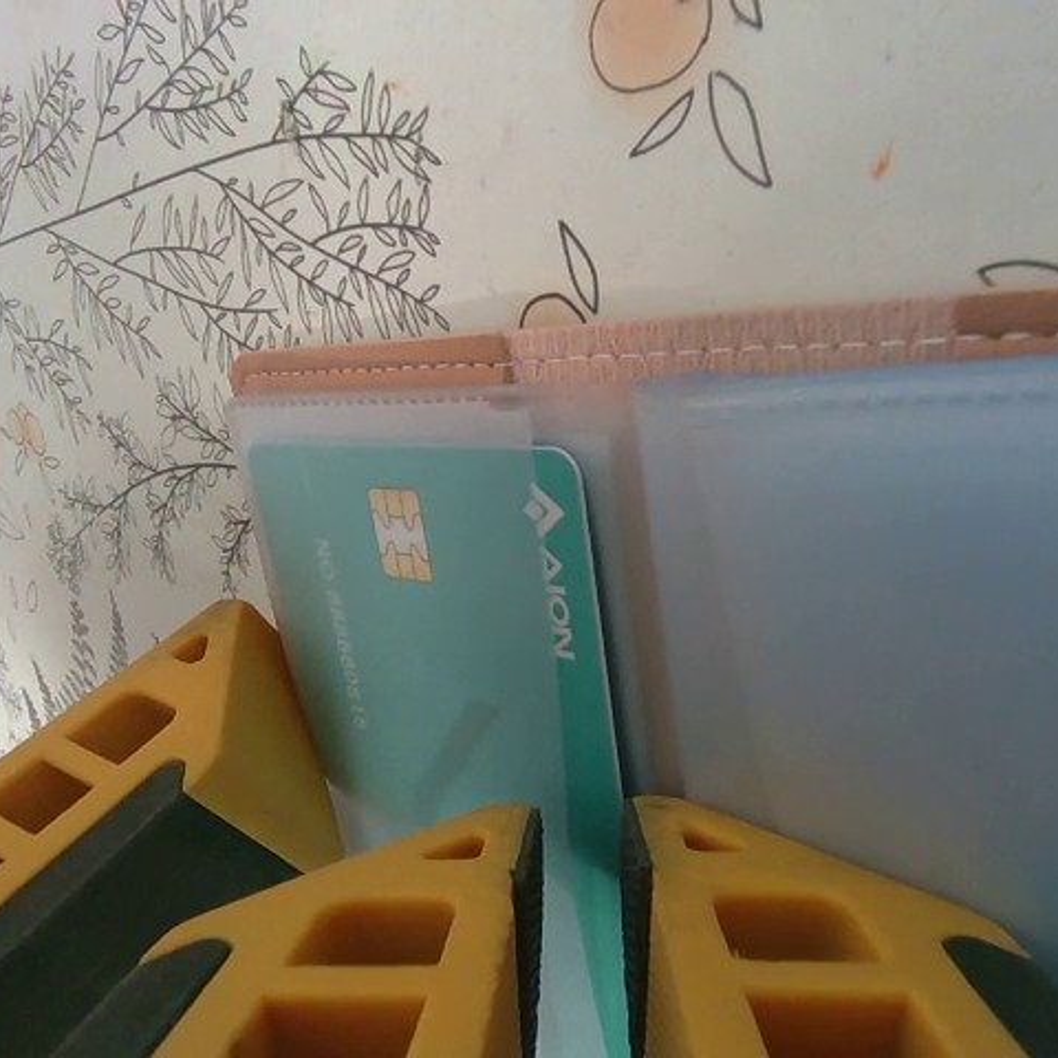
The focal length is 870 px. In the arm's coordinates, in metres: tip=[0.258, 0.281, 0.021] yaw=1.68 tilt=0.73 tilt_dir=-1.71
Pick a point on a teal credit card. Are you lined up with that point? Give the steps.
Teal credit card: at (433, 583)
Where the gripper would land if it went straight down: (610, 825)
Gap right in the image ≈ -0.026 m
Gap up in the image ≈ 0.024 m
Image right, in the arm's axes = (cos(yaw), sin(yaw)) = (cos(1.68), sin(1.68)) = (-0.109, 0.994)
Image up, in the arm's axes = (-sin(yaw), cos(yaw)) = (-0.994, -0.109)
Move = gap right × image right + gap up × image up = -0.026 × (-0.109, 0.994) + 0.024 × (-0.994, -0.109) = (-0.021, -0.028) m
New position = tip + move = (0.258, 0.281) + (-0.021, -0.028) = (0.237, 0.253) m
Distance to move = √((-0.021)² + (-0.028)²) = 0.035 m
Lined up (within 0.02 m)? 0.035 ≥ 0.02, so no
